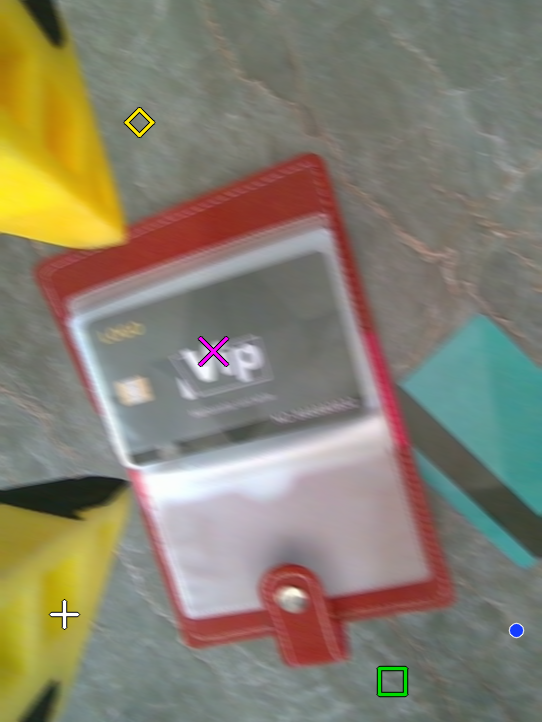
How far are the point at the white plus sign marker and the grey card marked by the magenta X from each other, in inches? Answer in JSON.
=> {"value_in": 3.5}
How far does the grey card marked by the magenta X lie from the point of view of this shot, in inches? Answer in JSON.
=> {"value_in": 5.7}
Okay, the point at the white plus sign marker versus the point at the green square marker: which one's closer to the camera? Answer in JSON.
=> {"value": "point at the white plus sign marker"}
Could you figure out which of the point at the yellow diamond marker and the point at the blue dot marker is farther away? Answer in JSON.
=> {"value": "point at the blue dot marker"}
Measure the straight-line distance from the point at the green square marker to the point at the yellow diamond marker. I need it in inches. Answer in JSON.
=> {"value_in": 9.3}
